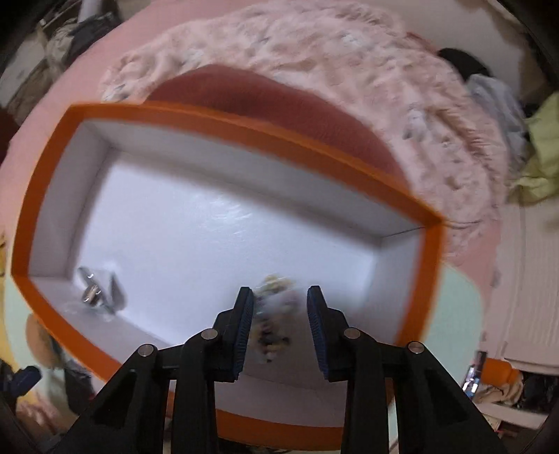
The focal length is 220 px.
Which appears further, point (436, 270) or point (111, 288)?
point (111, 288)

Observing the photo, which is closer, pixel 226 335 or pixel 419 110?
pixel 226 335

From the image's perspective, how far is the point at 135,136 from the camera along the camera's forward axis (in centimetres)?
10.7

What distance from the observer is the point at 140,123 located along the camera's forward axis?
90mm

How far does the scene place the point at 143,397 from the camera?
0.130 feet

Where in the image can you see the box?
[243, 122]

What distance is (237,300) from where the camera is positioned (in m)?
0.101

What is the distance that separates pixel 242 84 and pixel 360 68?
272 mm

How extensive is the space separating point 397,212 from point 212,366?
10.9cm

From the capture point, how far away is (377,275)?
5.24 inches

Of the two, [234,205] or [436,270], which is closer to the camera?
[436,270]

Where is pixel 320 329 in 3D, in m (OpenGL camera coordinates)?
(0.017, -0.038, -0.082)

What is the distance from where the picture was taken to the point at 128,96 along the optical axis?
252 mm

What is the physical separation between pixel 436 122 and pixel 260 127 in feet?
1.489

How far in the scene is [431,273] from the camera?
8.3cm

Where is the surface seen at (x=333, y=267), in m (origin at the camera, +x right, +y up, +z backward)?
(0.037, -0.021, -0.141)

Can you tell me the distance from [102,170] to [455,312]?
1.161 feet

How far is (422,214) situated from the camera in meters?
0.090
